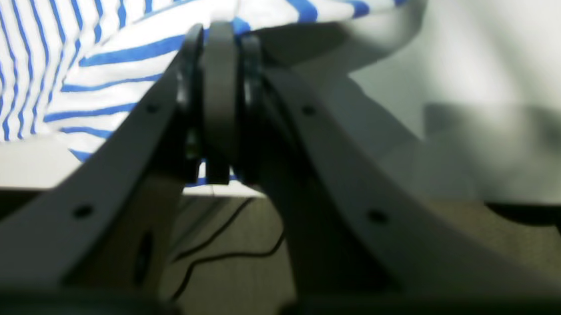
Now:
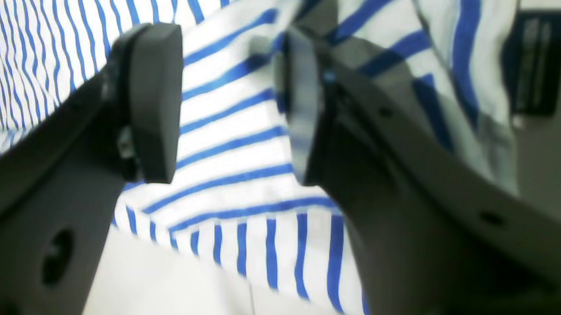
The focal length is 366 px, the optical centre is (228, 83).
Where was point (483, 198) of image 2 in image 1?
on the gripper
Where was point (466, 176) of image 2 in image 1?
on the gripper
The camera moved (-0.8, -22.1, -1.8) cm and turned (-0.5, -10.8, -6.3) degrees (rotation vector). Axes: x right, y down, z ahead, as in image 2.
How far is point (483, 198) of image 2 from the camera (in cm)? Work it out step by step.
In image 1: it moves with the camera, so can't triangulate
Depth ≈ 5.6 cm
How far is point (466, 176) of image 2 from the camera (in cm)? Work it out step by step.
In image 1: it moves with the camera, so can't triangulate
Depth ≈ 6.1 cm
